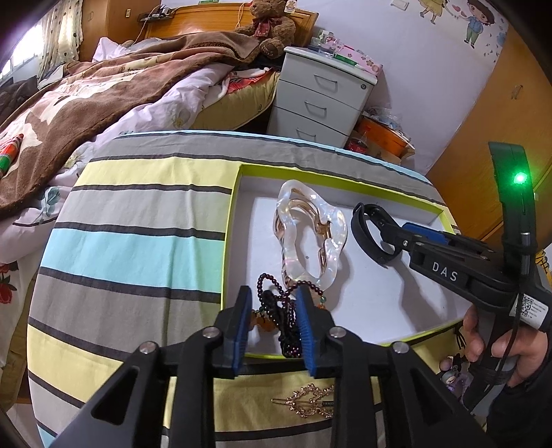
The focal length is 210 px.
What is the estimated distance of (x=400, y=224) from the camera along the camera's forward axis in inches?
8.95

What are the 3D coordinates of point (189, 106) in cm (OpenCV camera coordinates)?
(-20.9, -33.0, 43.2)

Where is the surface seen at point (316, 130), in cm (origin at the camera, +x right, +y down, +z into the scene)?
(20.0, -49.1, 87.6)

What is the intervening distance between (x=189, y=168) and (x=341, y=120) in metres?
0.820

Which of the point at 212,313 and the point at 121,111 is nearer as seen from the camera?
the point at 212,313

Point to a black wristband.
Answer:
(371, 234)

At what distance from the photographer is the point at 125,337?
0.355 ft

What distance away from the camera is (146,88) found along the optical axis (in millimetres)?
434

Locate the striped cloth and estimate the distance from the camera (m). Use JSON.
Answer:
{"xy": [137, 241], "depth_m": 0.149}

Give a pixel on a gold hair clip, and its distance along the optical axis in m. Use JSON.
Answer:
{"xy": [311, 401], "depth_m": 0.113}

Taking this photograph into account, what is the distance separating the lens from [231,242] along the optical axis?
164 mm

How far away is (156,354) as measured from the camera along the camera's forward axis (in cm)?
6.1

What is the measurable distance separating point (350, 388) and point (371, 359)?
2.2cm

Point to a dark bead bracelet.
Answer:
(279, 310)

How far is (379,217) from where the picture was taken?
0.672 feet

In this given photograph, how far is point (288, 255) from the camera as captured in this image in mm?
135

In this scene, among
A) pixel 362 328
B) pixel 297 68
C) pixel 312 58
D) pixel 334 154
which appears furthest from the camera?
pixel 297 68

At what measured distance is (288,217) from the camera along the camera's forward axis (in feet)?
0.479

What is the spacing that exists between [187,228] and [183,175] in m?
0.068

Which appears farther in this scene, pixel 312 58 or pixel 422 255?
pixel 312 58

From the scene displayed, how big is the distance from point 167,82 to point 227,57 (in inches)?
11.49
